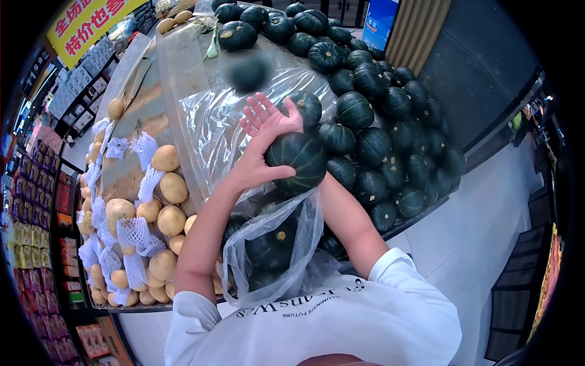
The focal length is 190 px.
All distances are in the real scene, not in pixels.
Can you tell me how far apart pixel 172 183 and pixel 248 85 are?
0.950 feet

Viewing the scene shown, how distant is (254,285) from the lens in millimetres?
318

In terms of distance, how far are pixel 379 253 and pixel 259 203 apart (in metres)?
0.28

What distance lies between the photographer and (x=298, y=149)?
0.861 feet

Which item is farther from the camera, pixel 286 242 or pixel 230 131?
pixel 230 131

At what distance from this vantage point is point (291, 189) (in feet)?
0.96

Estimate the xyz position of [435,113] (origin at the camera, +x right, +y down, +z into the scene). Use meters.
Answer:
(0.475, -0.248, 0.400)

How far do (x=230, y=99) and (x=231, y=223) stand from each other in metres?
0.29

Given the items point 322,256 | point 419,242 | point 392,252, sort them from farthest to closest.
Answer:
point 419,242 > point 322,256 > point 392,252

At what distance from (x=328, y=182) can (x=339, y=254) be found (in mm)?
173

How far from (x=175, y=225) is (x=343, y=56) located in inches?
26.01

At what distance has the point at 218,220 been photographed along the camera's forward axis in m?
0.30

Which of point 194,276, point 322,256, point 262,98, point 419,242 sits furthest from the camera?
point 419,242

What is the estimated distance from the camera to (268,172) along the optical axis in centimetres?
27.2

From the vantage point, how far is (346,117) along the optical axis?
36.6 cm

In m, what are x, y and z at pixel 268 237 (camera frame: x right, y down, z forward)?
(-0.024, 0.075, 0.309)

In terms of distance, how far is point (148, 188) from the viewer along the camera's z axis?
13.80 inches

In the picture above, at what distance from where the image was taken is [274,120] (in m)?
0.35

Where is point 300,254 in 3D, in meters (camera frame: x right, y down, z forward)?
(0.030, 0.105, 0.308)

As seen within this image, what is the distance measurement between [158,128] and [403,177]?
0.65m

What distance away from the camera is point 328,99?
1.398ft

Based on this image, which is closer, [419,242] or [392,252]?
[392,252]

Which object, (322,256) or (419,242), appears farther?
(419,242)
